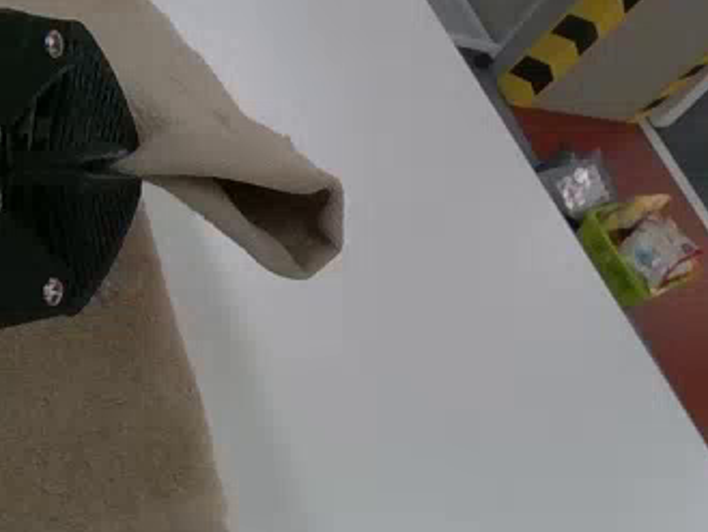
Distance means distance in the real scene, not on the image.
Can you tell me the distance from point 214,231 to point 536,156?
220.0 cm

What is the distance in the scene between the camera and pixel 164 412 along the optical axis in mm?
335

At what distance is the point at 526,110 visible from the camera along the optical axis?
2.633 metres

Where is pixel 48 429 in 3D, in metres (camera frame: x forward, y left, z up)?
(0.311, 0.105, -0.056)

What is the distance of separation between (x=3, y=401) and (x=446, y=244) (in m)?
0.302

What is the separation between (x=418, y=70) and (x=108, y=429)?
0.409 metres

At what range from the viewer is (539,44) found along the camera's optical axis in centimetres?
246.7

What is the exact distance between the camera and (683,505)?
0.536m

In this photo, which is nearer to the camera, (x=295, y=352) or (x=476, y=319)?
(x=295, y=352)

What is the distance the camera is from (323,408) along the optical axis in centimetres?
41.7

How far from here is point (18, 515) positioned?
29.7 cm

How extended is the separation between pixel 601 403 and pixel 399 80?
268mm

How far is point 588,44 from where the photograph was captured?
2.399m

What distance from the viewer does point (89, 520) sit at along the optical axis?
306 mm

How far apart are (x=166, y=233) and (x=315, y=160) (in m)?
0.126

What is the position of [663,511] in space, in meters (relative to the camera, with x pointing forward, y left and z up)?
(0.524, -0.190, -0.149)

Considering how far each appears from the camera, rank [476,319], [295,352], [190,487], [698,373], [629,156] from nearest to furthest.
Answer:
1. [190,487]
2. [295,352]
3. [476,319]
4. [698,373]
5. [629,156]

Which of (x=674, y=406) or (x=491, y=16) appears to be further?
(x=491, y=16)

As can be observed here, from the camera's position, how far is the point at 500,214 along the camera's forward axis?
0.599 m

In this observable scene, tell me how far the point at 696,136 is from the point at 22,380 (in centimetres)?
361.3

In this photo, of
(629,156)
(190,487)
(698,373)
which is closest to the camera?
(190,487)

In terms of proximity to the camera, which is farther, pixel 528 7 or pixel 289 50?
pixel 528 7

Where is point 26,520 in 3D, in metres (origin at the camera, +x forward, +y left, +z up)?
(0.297, 0.106, -0.082)
